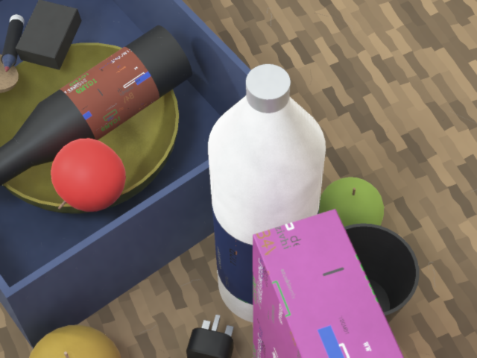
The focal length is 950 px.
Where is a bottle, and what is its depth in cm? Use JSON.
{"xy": [260, 176], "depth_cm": 67.8}
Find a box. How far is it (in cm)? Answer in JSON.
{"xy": [48, 34], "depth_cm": 95.4}
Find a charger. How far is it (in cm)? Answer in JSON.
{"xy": [210, 341], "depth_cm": 83.6}
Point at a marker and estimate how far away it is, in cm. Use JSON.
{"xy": [12, 41], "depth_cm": 96.8}
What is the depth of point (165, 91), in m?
0.916
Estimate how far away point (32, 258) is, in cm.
92.0
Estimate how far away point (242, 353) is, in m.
0.869
